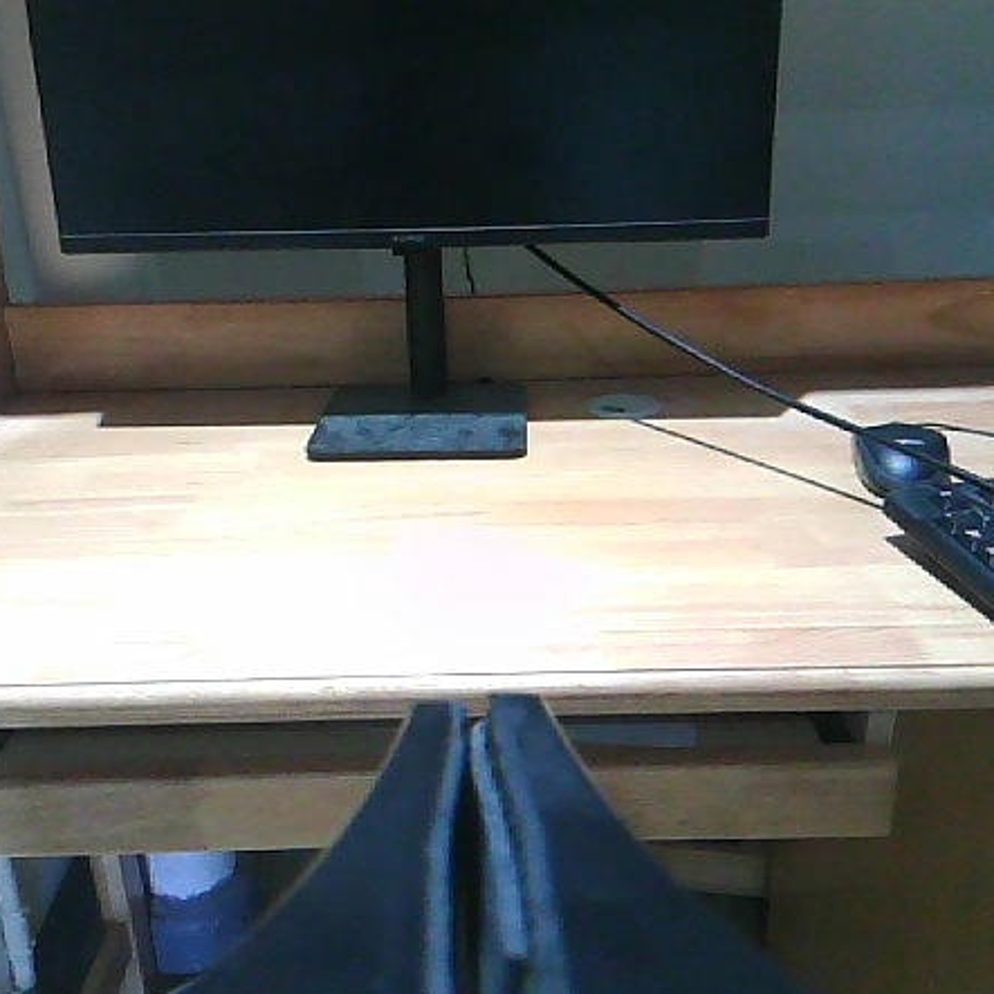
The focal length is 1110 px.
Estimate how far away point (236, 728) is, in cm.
60.6
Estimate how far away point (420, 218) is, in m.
0.838
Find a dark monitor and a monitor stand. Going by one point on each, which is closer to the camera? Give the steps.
Dark monitor: at (411, 129), depth ≈ 81.4 cm
Monitor stand: at (420, 420), depth ≈ 91.6 cm
Depths: 81.4 < 91.6
Closer to the camera: dark monitor
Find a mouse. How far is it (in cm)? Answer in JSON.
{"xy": [885, 470], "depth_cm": 76.2}
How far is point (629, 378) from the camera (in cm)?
103.0
